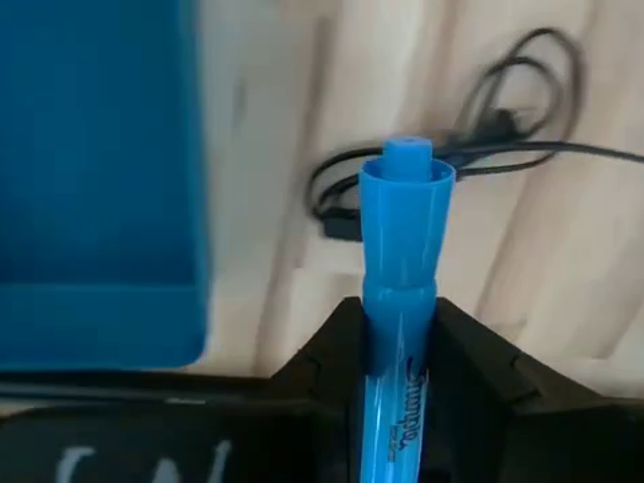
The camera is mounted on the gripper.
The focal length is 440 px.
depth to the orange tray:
not in view
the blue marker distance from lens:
0.080 m
